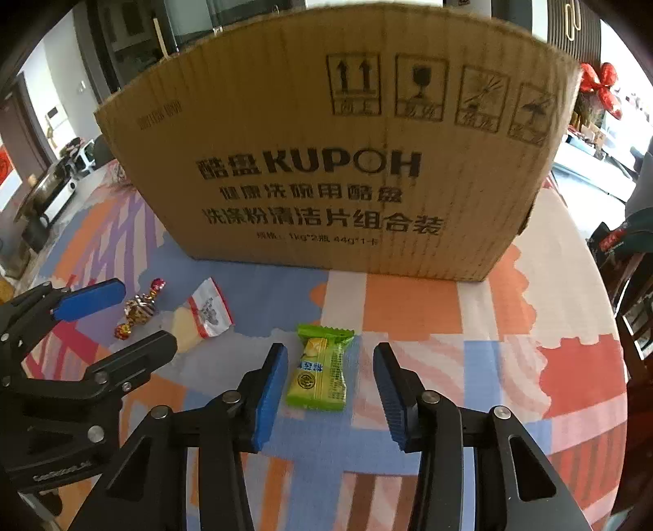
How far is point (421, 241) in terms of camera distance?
0.405 feet

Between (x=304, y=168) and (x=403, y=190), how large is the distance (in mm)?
43

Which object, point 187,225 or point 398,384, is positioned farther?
point 187,225

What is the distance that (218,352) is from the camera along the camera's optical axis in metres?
0.143

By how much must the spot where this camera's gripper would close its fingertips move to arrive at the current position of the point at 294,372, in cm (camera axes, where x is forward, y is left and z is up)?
(-0.4, 2.0, -1.1)

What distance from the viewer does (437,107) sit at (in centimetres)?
6.2

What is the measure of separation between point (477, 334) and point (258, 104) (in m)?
0.160

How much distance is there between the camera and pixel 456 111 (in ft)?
0.201

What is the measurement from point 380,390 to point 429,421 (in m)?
0.034

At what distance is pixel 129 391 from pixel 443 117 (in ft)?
0.536

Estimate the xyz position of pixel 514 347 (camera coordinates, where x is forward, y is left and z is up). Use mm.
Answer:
(122, -114, -41)

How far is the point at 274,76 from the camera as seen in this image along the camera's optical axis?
0.062m

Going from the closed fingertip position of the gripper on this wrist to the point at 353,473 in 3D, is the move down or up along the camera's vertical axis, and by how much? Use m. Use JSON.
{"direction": "down", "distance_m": 0.059}

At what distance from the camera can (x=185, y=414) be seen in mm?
67

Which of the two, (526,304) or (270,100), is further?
(526,304)

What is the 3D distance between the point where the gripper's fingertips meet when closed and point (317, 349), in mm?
9

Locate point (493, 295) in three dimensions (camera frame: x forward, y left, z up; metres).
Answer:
(0.143, -0.108, -0.010)

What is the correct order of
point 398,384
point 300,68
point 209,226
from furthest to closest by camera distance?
point 209,226 → point 398,384 → point 300,68

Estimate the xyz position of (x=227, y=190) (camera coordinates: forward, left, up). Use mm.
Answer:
(114, 52, 46)

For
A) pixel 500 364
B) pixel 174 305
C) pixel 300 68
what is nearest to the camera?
pixel 300 68

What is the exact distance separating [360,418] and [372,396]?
0.044ft

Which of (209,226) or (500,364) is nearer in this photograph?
(500,364)

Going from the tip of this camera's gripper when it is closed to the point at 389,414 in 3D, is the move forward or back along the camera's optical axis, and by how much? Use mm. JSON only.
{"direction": "back", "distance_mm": 45}

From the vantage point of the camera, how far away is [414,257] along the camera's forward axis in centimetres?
13.7

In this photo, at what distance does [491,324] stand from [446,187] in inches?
3.70

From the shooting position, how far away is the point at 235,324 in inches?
6.04

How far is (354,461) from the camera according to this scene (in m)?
0.103
